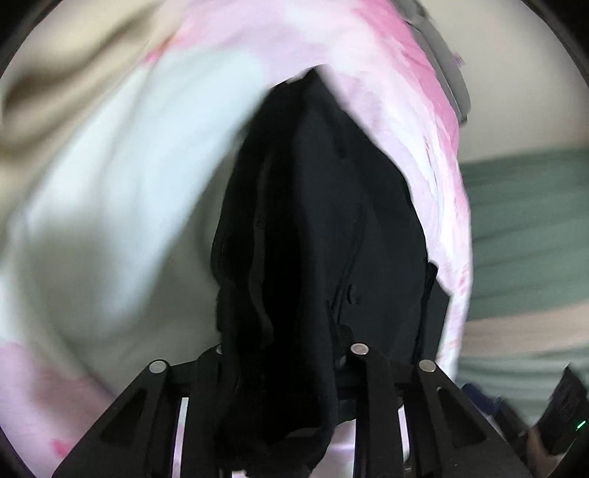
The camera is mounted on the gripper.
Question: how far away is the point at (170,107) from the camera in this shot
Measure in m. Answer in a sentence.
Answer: Measured from the camera, the point at (170,107) is 0.114 m away.

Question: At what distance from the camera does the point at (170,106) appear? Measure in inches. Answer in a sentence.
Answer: The distance between the lens and the point at (170,106) is 4.5 in.

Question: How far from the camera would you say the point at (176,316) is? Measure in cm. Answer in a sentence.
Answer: From the lens, the point at (176,316) is about 11.7 cm away.

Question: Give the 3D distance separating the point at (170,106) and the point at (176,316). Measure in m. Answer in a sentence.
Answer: A string stretched from the point at (170,106) to the point at (176,316) would measure 0.135 m.

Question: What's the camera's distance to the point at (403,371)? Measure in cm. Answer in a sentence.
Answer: From where the picture was taken, the point at (403,371) is about 7.2 cm away.

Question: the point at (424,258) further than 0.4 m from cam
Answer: no

